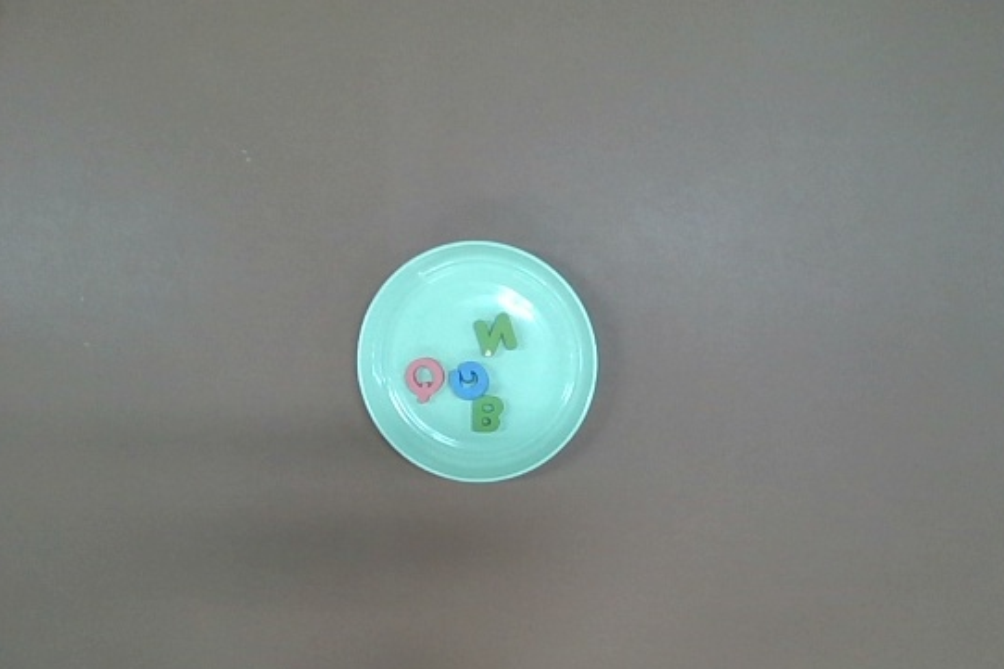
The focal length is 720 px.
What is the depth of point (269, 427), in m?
0.631
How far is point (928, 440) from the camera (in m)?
0.614
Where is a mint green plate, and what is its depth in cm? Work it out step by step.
Pixel: (547, 395)
Edge pixels: (356, 362), (597, 362)
Size in pixels = 597 - 356 = 241 px
True size ≈ 20.0 cm
Depth = focal length × true size / size in pixels = 720 × 20.0 / 241 = 59.8 cm
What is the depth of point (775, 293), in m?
0.597
